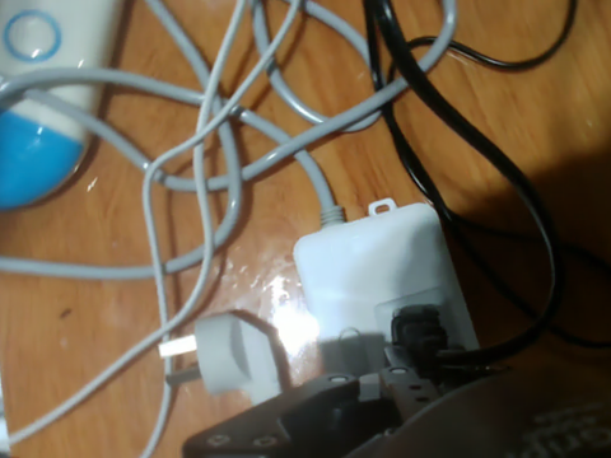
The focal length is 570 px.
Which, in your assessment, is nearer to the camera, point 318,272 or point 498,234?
point 318,272

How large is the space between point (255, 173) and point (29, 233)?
12.4cm

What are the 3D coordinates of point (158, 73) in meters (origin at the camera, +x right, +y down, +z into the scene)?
(-0.078, -0.083, 0.312)

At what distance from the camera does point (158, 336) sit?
0.900ft

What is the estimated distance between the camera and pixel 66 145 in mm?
290

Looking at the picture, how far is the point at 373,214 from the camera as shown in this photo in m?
0.290

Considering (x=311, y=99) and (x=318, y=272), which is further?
(x=311, y=99)

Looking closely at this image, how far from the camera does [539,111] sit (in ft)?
0.965

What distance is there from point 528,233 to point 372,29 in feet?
0.437

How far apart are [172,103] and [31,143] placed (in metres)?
0.071

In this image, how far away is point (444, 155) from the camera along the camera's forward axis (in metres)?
0.295

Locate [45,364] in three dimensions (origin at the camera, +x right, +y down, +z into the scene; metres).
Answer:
(-0.132, 0.069, 0.298)

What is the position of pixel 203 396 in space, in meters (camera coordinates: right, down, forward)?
(-0.051, 0.084, 0.290)

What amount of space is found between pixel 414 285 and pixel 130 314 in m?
0.145

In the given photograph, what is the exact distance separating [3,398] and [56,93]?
6.14 inches

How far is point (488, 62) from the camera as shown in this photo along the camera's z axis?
29.7 centimetres

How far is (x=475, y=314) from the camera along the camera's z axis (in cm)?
28.5

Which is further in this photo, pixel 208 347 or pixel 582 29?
pixel 582 29

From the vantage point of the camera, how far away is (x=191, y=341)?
0.277 metres

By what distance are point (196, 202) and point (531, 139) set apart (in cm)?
17.6

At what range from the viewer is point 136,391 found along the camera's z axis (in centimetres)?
29.3
